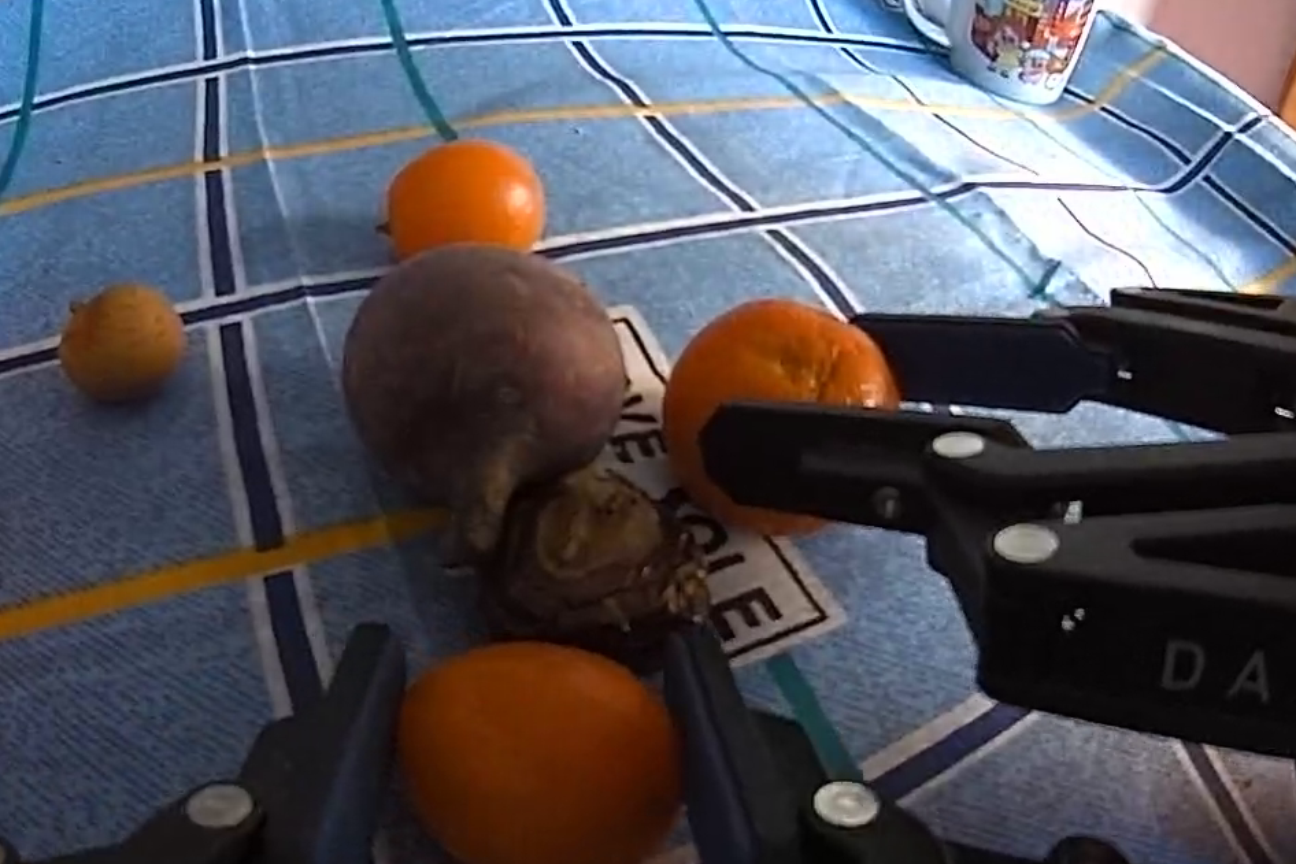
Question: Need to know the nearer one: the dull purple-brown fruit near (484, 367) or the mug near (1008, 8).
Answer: The dull purple-brown fruit

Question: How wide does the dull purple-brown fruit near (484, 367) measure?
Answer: About 0.046m

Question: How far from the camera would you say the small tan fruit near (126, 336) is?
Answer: About 0.160m

